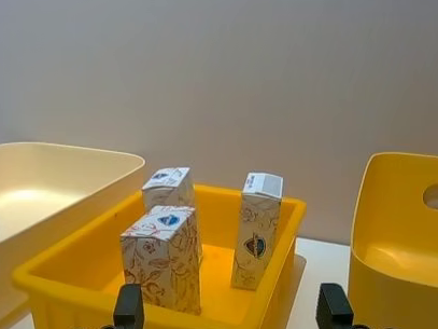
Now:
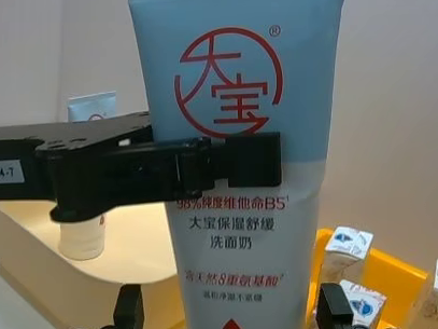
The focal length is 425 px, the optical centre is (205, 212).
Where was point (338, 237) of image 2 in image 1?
[156, 177]
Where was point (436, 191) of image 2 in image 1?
[243, 121]
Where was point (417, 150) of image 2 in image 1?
[216, 88]
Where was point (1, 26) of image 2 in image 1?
out of view
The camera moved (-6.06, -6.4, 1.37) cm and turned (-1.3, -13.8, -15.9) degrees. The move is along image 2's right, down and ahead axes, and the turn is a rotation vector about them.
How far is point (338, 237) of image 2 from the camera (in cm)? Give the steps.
Same point in image 1: (156, 177)
Lens distortion: small
With the camera's turn undone = (156, 177) rotated by (1.3, 13.8, 15.9) degrees = (270, 169)
Parallax in x = 270 - 338 = -68 px
Pixels from centre = 270 - 205 = 65 px
Depth = (focal length * move right - pixels from centre * move ahead) / parallax = (425 * (-6.06) - 65 * 1.37) / (-68) = (-2575.5 - 89.05) / (-68) = -2664.55 / (-68) = 39.2 cm
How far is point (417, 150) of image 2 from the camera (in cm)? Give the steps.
Same point in image 1: (216, 88)
Lens distortion: small
With the camera's turn undone = (216, 88) rotated by (1.3, 13.8, 15.9) degrees = (358, 94)
Parallax in x = 358 - 417 = -59 px
Pixels from centre = 358 - 205 = 153 px
Depth = (focal length * move right - pixels from centre * move ahead) / parallax = (425 * (-6.06) - 153 * 1.37) / (-59) = (-2575.5 - 209.61) / (-59) = -2785.11 / (-59) = 47.2 cm
